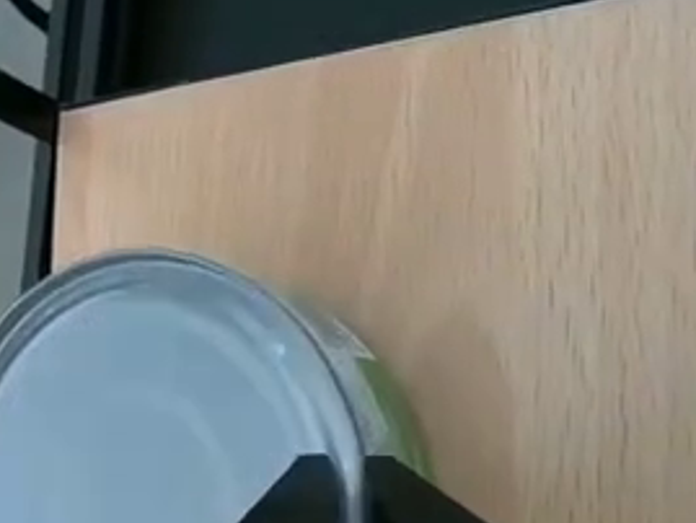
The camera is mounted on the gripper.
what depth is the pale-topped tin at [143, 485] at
approx. 12 centimeters
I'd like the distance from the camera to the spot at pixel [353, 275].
approx. 16 centimeters
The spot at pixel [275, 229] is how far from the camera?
approx. 16 centimeters
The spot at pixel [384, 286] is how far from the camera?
approx. 15 centimeters
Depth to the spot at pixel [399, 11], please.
approx. 21 centimeters
